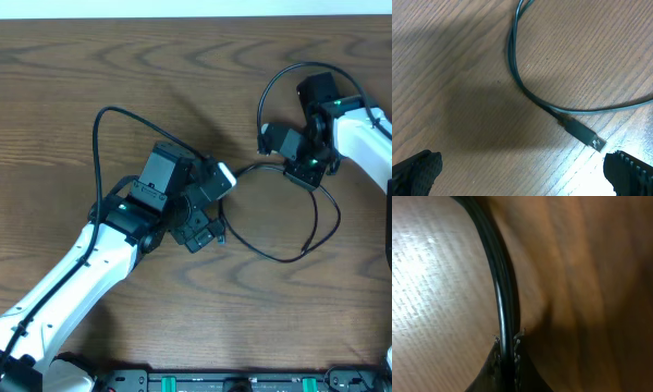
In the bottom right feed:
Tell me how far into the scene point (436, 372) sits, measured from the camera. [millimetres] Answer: ~102 millimetres
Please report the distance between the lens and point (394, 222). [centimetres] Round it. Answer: ~8 centimetres
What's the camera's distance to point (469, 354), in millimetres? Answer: ~100 millimetres
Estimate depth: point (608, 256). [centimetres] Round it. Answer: ~9 centimetres
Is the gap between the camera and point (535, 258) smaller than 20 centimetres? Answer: Yes
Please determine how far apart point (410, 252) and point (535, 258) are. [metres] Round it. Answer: ~0.06 metres
